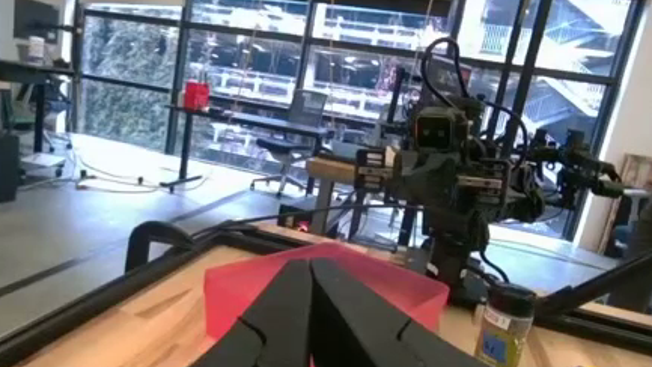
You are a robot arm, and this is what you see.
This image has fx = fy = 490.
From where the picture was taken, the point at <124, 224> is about 331 centimeters away.
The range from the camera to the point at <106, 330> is 47 centimeters.
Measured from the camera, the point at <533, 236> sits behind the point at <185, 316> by 388 centimeters.
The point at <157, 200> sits 405 centimeters from the camera.
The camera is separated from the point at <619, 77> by 415 centimeters.
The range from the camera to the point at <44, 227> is 295 centimeters.
